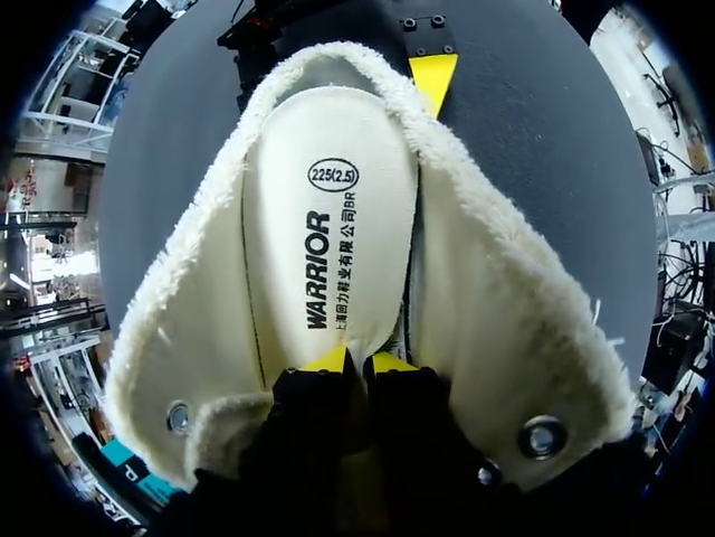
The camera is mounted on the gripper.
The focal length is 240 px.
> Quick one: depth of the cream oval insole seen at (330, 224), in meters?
It's 0.084m away.
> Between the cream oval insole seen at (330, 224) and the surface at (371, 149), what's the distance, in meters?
~0.031m
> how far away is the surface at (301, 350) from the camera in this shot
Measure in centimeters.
9.8cm, roughly.
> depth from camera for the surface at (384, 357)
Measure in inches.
The depth is 3.7in.
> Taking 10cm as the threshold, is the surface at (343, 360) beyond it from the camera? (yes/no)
no
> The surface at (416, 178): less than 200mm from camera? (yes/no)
yes
